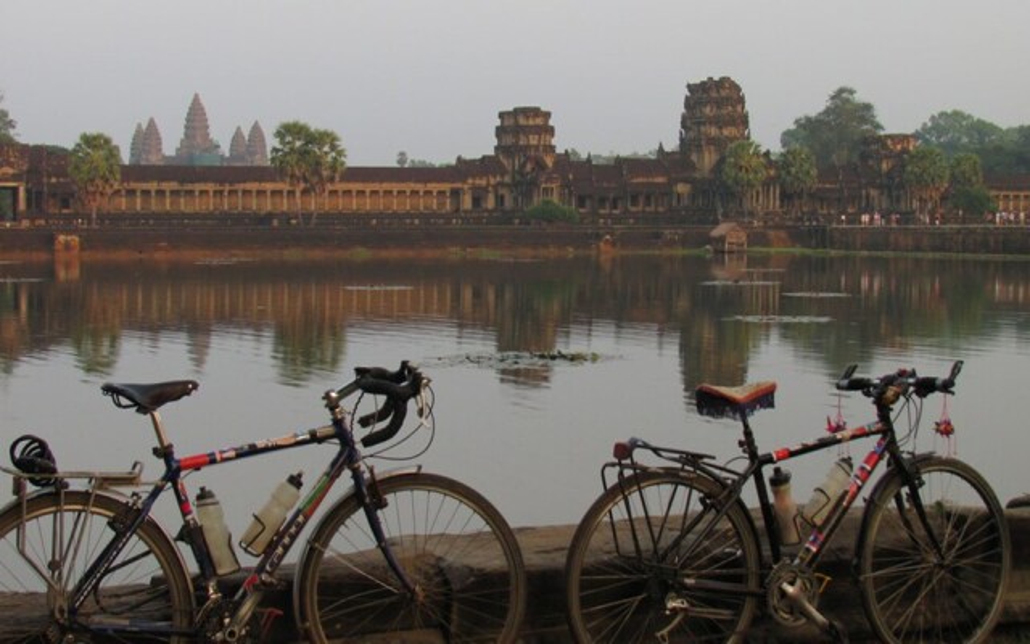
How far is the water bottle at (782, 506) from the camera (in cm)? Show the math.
Edge pixels: (777, 466), (792, 545)
Actual size ≈ 28.5 cm
Size in the image = √((792 − 777)² + (545 − 466)²) = 80 px
Focal length ≈ 1380 px
Depth = focal length × actual size ÷ size in the image = 1380 × 28.5 ÷ 80 = 491.6 cm
